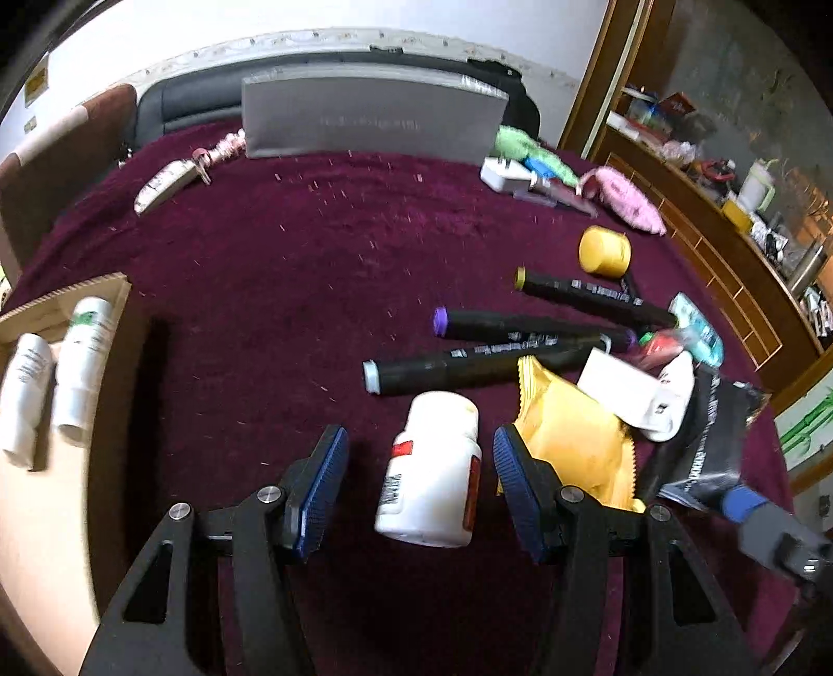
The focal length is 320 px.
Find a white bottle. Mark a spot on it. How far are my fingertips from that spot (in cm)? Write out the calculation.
Where the fingertips would meet: pixel (417, 435), depth ≈ 13.1 cm
White bottle: pixel (429, 491), depth ≈ 9.6 cm
Forward = object depth − fingertip depth = 9.6 − 13.1 = -3.5 cm
Right of the fingertips ≈ 0.4 cm
Down from the fingertips ≈ 1.0 cm
Distance = √(forward² + right² + down²) = √((-3.5)² + 0.4² + 1.0²) = 3.7 cm
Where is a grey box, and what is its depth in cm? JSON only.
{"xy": [299, 108], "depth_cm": 23.9}
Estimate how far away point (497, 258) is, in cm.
22.8
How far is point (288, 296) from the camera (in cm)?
17.3
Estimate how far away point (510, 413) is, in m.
0.155
